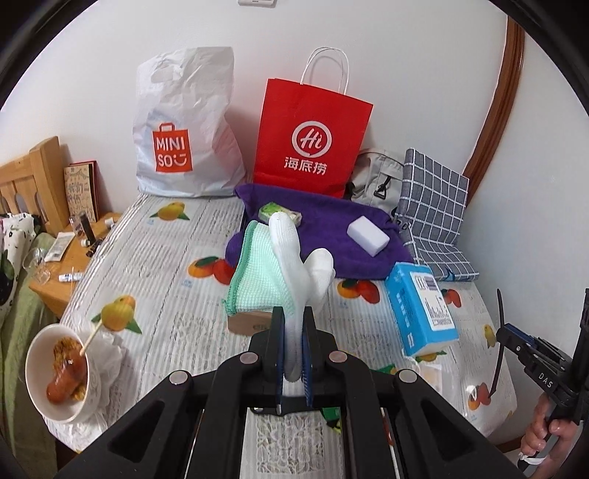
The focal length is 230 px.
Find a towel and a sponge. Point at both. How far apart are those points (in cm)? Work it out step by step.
Towel: pixel (331, 235), depth ~ 46.7 cm
Sponge: pixel (368, 235), depth ~ 44.2 cm
Offset in the image plane ~ 7.4 cm
Depth offset = 46.7 - 44.2 = 2.5 cm
Straight-line distance = sqrt(offset in the image plane**2 + depth offset**2) = sqrt(7.4**2 + 2.5**2) = 7.8 cm
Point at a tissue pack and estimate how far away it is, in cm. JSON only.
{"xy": [420, 312], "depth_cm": 29.7}
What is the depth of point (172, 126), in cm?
31.5
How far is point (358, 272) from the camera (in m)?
0.38
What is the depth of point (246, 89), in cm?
44.0
